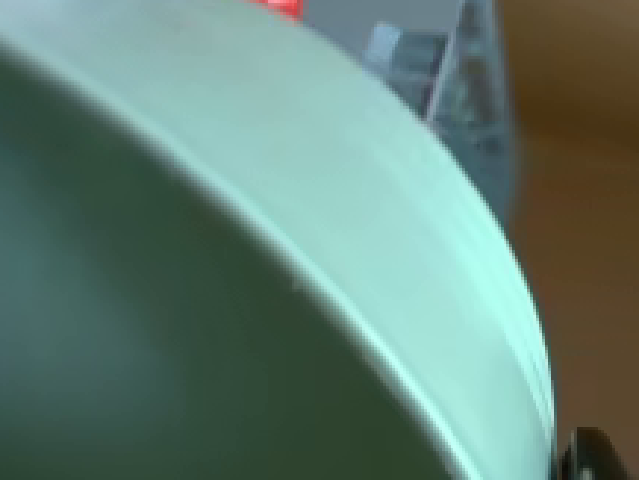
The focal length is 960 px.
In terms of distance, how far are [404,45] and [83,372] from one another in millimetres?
445

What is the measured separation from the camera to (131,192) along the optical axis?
142mm

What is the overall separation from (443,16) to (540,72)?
36.8 centimetres

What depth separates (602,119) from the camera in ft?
3.159

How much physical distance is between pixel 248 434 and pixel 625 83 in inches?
31.40

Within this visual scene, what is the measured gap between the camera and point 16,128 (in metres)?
0.140

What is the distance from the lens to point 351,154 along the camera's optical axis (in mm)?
93

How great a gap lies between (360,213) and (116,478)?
0.095 meters

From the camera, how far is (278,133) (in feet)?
0.279

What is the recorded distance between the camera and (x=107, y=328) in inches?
6.09

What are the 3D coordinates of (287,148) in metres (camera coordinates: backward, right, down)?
(-0.084, -0.002, -0.008)

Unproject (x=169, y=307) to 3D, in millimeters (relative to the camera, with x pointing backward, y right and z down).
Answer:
(-150, -21, 9)

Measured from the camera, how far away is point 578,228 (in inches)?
39.56

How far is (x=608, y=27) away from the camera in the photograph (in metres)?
0.793

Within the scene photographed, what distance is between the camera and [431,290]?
0.084 metres

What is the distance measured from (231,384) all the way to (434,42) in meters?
0.449

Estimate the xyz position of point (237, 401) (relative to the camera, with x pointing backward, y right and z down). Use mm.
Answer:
(-152, -11, 24)
